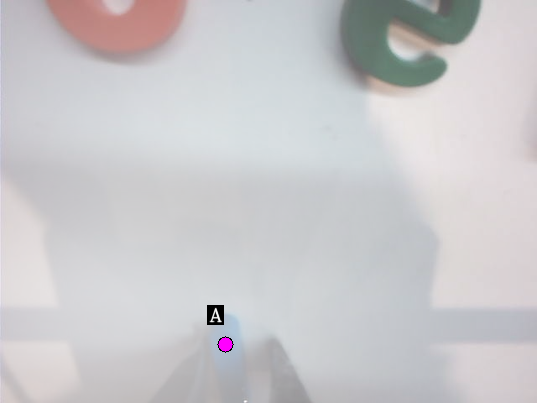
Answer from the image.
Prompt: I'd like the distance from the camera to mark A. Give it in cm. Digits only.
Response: 8.1

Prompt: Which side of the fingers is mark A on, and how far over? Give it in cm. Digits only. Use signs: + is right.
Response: -0.1

